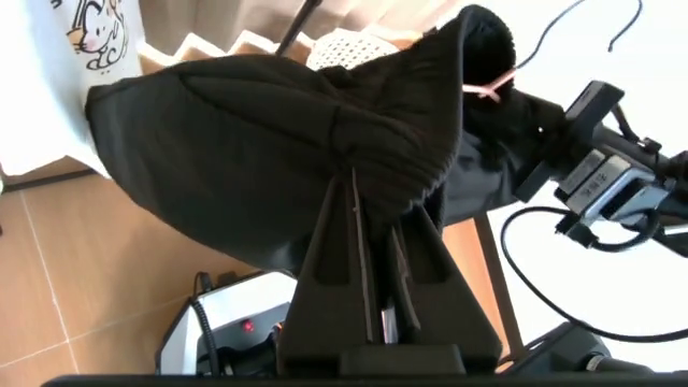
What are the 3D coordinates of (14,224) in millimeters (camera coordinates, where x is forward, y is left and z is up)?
(1022, 978, -96)

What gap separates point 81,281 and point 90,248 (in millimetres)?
101

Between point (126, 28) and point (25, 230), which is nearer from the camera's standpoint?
point (126, 28)

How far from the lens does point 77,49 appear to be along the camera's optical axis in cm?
47.0

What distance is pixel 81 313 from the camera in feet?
3.46

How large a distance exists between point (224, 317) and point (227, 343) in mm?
83

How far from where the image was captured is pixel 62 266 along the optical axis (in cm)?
105.3

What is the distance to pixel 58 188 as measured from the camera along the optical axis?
1.08 meters

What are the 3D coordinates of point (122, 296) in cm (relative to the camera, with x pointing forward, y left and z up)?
(110.2, 70.7, -33.3)

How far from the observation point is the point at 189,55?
1.25m

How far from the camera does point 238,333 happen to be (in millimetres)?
984

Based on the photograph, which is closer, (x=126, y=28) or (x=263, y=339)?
(x=126, y=28)

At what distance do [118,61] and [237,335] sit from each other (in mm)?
752

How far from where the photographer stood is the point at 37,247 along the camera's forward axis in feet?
3.40

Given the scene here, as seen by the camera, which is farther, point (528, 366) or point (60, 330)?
point (60, 330)

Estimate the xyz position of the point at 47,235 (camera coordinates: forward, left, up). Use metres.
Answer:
(1.050, 0.903, -0.134)

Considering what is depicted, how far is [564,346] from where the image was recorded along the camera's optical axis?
0.48m

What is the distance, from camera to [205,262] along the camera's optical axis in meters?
1.22

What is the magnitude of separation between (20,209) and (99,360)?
51.7cm

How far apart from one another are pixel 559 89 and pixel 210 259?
138.6 centimetres

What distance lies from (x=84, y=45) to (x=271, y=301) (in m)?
0.77
